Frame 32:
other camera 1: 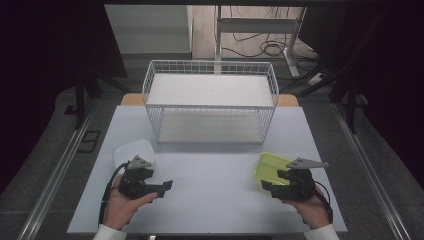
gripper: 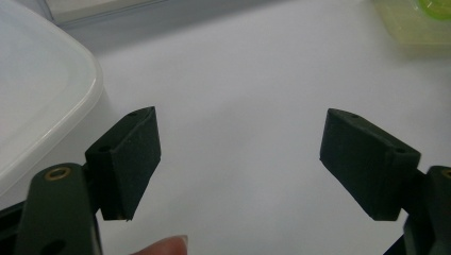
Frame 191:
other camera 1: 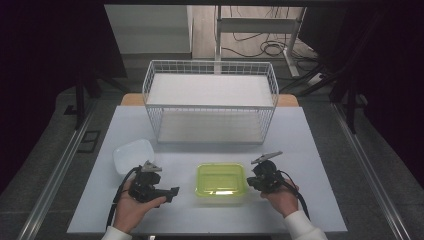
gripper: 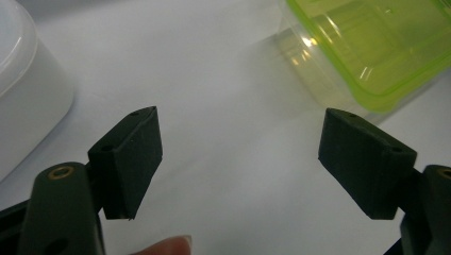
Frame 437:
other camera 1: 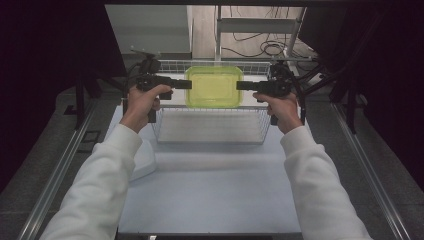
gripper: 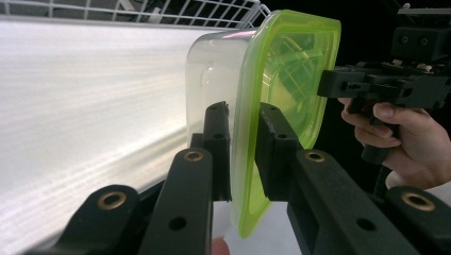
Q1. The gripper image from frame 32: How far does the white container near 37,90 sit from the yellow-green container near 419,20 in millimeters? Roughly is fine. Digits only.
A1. 465

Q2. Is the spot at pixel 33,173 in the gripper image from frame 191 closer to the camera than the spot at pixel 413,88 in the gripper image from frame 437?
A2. yes

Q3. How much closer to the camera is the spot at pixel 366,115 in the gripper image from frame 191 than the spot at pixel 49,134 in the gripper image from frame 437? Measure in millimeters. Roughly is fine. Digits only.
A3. 38

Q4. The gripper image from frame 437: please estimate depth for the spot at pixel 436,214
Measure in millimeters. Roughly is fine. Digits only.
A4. 55

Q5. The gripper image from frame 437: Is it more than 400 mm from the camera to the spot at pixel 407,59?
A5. no

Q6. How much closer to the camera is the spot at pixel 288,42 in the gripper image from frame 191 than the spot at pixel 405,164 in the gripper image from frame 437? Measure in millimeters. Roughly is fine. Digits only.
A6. 56

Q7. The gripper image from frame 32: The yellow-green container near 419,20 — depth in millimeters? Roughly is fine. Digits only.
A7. 325

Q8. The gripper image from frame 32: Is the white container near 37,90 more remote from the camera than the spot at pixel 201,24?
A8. no

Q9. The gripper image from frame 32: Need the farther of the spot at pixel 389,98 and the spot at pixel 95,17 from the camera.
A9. spot at pixel 389,98

